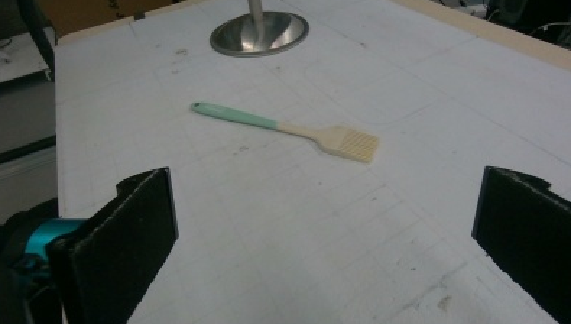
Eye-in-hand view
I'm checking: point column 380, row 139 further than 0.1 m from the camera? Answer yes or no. Yes.
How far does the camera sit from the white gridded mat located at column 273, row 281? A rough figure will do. Depth: 0.20 m.
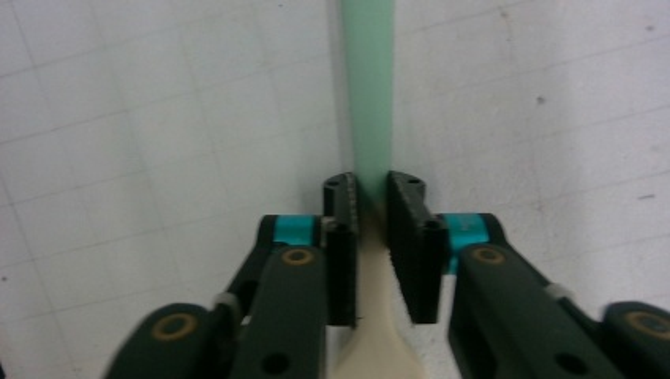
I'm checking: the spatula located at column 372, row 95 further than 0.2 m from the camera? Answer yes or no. No.
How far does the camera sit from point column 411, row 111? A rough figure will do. Depth: 0.10 m.
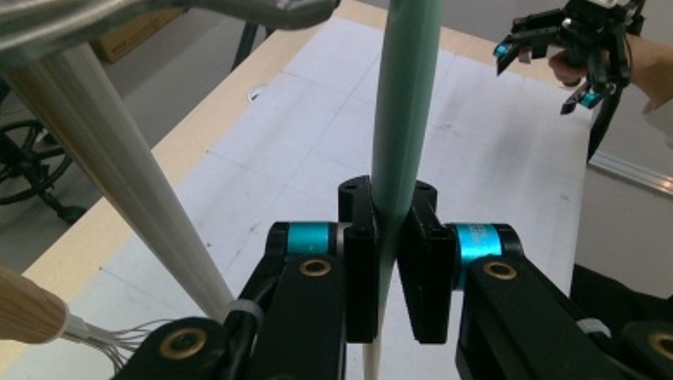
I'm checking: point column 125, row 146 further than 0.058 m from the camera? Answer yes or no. Yes.
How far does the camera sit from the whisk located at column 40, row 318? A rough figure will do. Depth: 0.13 m.
